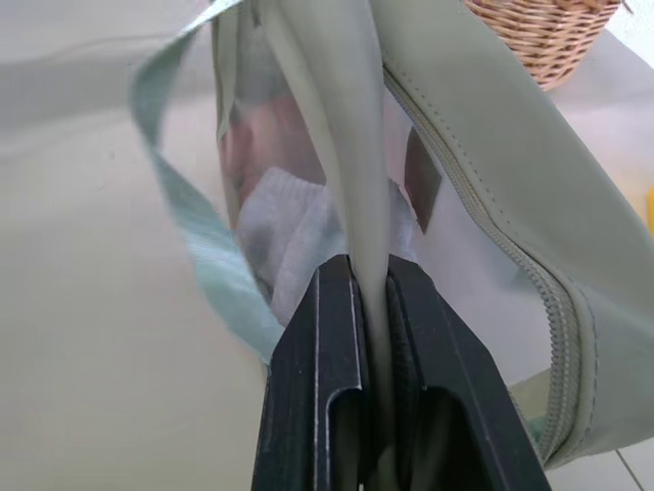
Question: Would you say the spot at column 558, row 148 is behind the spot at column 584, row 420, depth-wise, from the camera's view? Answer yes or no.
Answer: yes

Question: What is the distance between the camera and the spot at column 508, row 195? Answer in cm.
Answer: 9.7 centimeters

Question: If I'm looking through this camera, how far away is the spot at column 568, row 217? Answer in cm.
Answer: 9.7 centimeters

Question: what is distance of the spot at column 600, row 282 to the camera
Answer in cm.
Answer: 8.9 centimeters

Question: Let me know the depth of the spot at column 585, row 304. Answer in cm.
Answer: 7.7 centimeters

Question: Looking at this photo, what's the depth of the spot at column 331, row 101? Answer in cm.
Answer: 8.5 centimeters

